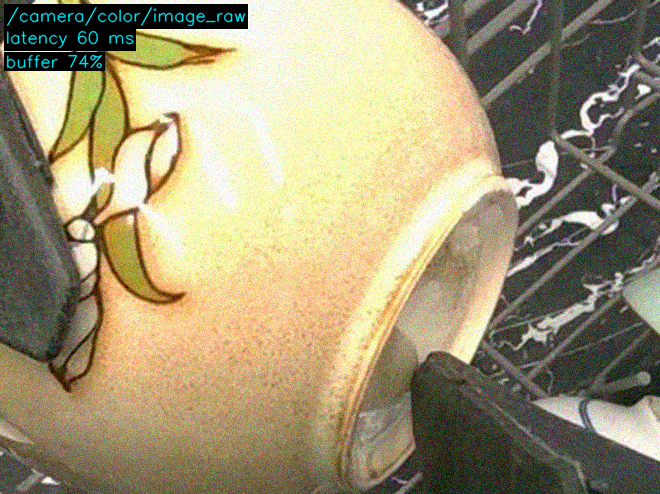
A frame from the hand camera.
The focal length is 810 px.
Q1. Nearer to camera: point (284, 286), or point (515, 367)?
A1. point (284, 286)

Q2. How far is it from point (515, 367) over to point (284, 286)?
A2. 316 millimetres

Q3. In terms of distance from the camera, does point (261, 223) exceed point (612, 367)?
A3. no

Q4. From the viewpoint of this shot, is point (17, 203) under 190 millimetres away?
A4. yes

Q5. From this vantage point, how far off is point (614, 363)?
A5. 400 millimetres

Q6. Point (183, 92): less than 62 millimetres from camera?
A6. no

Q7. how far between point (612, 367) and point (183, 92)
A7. 337 millimetres

